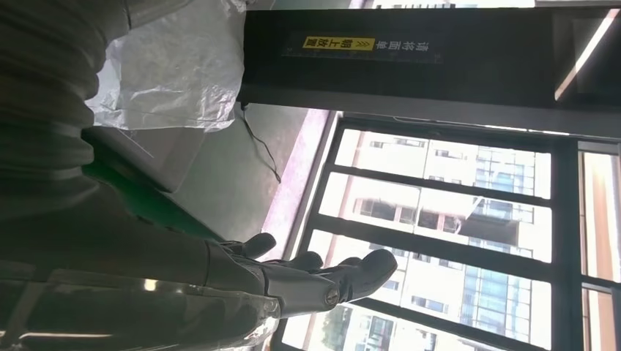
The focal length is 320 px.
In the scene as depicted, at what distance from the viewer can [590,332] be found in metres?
2.356

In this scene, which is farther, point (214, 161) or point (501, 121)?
point (214, 161)

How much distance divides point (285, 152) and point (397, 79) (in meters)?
0.448

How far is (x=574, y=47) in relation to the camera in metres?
0.324

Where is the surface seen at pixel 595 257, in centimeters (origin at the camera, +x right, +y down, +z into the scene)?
(236.2, 64.6, 257.7)

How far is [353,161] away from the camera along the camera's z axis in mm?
3444

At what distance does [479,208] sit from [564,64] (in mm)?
2939

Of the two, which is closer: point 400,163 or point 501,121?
point 501,121

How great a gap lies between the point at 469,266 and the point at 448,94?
9.196ft

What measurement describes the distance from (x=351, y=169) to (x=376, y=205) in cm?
48.1

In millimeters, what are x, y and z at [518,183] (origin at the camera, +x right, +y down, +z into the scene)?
(1996, 33, 2982)

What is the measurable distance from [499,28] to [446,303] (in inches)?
107.61

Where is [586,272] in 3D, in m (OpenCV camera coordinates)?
(2.258, 0.756, 2.541)

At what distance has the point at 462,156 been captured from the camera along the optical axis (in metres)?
3.215

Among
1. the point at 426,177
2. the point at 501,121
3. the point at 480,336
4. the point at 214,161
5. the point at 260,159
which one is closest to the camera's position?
the point at 501,121

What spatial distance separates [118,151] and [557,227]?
11.110 feet

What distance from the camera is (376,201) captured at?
3.179 metres

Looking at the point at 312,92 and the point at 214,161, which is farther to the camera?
the point at 214,161

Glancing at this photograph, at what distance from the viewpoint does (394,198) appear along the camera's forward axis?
3.158m

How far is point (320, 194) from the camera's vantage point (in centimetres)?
325.3

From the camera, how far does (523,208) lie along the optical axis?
9.319 feet

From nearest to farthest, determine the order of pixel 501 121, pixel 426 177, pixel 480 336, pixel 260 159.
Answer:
pixel 501 121 < pixel 260 159 < pixel 480 336 < pixel 426 177

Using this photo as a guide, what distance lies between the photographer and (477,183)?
3064mm
